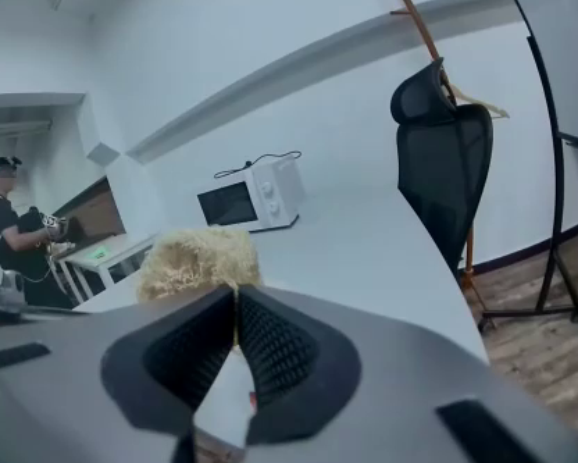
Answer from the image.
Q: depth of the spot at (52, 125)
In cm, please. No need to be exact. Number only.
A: 161
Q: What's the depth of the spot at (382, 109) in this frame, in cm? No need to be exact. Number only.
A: 89
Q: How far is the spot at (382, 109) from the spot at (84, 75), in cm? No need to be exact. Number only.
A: 234
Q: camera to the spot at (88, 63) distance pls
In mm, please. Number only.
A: 898
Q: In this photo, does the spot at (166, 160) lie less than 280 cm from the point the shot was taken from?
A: yes
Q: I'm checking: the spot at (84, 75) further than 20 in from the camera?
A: yes
